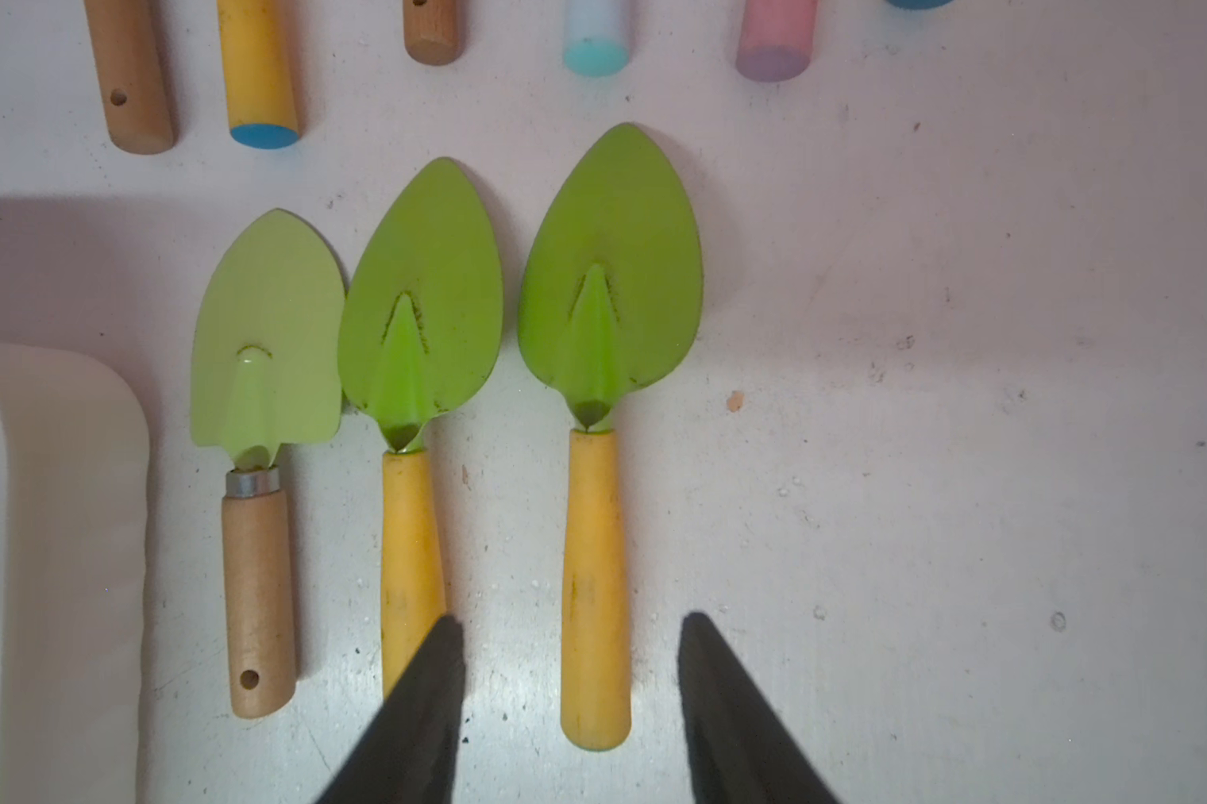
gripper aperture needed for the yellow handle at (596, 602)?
Something like 23 millimeters.
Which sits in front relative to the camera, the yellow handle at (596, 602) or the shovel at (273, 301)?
Pretty sure it's the yellow handle.
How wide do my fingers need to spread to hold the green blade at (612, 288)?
It measures about 79 millimeters.
